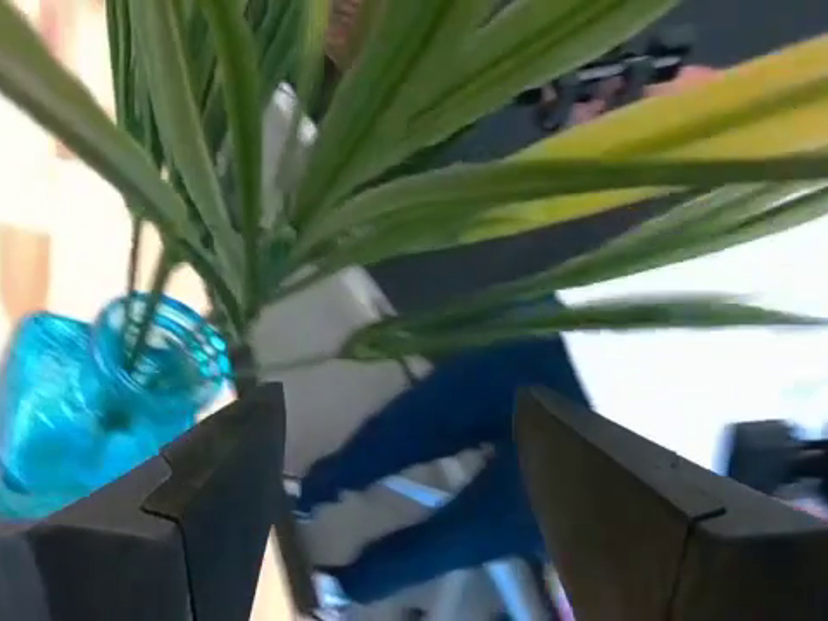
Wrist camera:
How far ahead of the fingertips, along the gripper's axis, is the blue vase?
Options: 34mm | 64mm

64mm

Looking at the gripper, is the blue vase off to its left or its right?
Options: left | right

left

